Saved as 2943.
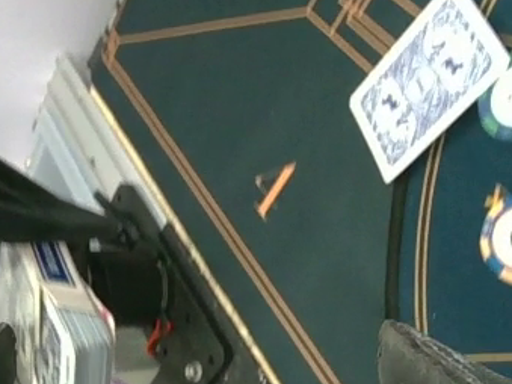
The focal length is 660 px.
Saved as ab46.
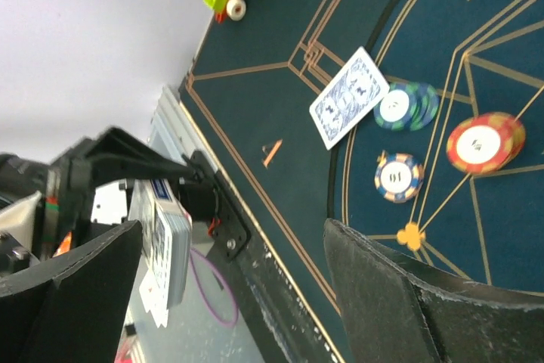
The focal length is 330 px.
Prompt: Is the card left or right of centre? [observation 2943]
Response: Right

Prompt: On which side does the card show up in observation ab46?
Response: Right

